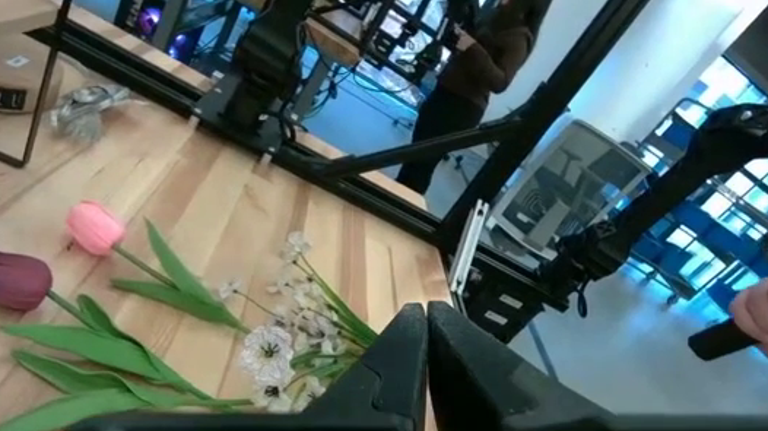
[request] What sign is the green tulip stem at column 123, row 252's horizontal offset from centre if rightward counts as positive, positive or negative?
[reply] Negative
[request] With one ping from a sonar on the camera, would it pick up the echo off the green tulip stem at column 123, row 252 before the one off the tulip leaf at column 78, row 406?
[reply] No
[request] If the robot collected items in top-down order as shown in the photo, which of the tulip leaf at column 78, row 406 or the green tulip stem at column 123, row 252 would be collected later?
[reply] The tulip leaf
[request] If the tulip leaf at column 78, row 406 is the target, which direction of camera turn would correct the aim, left or right?
[reply] Left
[request] If this scene were split into depth-ordered layers for compositing, would the layer for the tulip leaf at column 78, row 406 sit above the layer for the green tulip stem at column 123, row 252?
[reply] Yes
